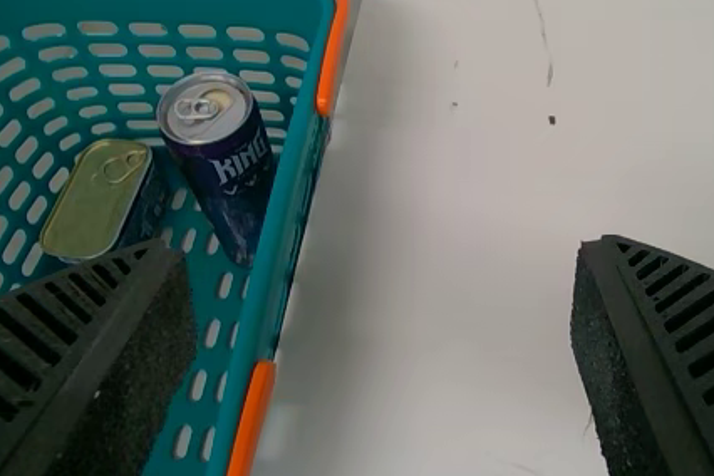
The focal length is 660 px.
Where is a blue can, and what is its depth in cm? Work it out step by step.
Location: (210, 116)
Edge pixels: (190, 184), (269, 144)
Apparent span = sqrt((269 - 190)**2 + (184 - 144)**2) = 89 px
True span ~ 5.2 cm
Distance from the camera = focal length * true span / apparent span = 660 * 5.2 / 89 = 38.6 cm
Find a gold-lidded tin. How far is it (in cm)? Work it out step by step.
Location: (113, 200)
Edge pixels: (66, 184), (156, 229)
Apparent span = sqrt((156 - 66)**2 + (229 - 184)**2) = 101 px
True span ~ 7.0 cm
Distance from the camera = focal length * true span / apparent span = 660 * 7.0 / 101 = 45.7 cm
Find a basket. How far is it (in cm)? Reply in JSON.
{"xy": [37, 56], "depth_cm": 44.5}
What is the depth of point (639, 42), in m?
0.42
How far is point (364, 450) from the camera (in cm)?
28.7
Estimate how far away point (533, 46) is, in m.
0.42
